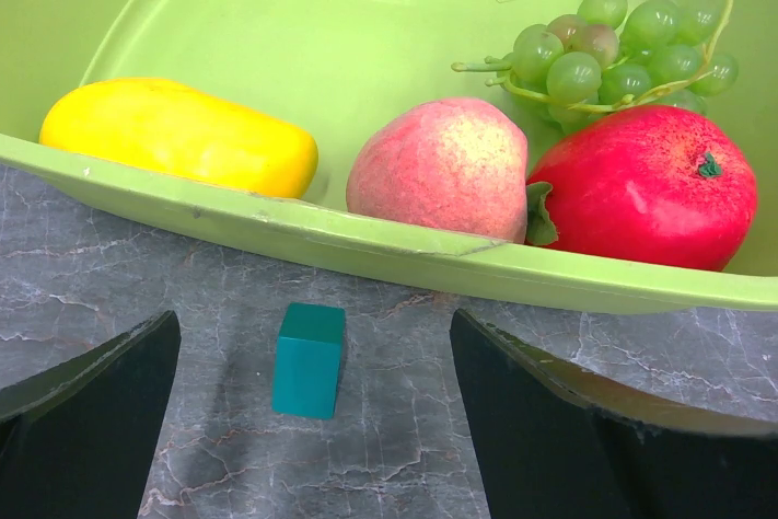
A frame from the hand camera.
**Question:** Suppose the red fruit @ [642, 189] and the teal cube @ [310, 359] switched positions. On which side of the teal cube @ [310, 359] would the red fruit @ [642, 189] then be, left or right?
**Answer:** Left

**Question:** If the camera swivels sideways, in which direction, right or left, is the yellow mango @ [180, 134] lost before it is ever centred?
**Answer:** Right

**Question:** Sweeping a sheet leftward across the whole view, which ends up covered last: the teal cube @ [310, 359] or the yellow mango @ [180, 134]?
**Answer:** The yellow mango

